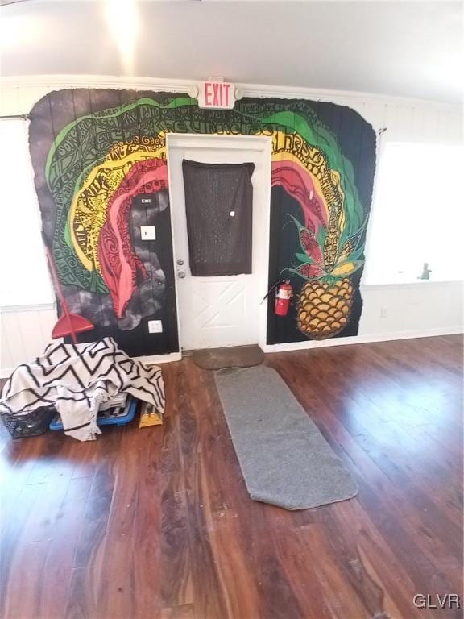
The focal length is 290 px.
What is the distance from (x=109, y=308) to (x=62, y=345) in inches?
21.9

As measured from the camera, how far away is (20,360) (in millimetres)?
2691

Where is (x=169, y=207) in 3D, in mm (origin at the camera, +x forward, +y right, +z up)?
(2545, -552, 901)

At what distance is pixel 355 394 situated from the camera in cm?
238

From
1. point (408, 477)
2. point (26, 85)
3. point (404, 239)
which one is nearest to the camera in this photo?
point (408, 477)

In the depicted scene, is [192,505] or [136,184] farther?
[136,184]

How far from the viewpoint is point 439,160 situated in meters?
3.14

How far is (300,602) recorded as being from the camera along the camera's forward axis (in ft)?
3.56

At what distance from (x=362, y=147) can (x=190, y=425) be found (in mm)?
2944

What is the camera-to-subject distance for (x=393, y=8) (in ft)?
4.82

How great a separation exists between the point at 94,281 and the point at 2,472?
1501 mm

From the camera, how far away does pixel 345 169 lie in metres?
2.79

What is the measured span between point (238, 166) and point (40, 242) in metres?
1.88

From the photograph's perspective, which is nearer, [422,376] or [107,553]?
[107,553]

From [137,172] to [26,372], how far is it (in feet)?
5.82

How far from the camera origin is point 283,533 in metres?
1.33

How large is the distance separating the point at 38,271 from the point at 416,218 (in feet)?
12.9

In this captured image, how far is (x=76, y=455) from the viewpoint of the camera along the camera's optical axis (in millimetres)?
1800

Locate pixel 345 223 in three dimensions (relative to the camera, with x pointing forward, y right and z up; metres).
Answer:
(2.93, 1.16, 0.87)

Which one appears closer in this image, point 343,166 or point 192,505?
point 192,505

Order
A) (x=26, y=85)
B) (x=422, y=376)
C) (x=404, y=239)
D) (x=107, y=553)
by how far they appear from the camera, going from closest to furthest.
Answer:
(x=107, y=553)
(x=26, y=85)
(x=422, y=376)
(x=404, y=239)

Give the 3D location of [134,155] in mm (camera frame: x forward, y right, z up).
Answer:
(2396, -809, 1285)

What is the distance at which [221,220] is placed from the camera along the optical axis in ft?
9.11
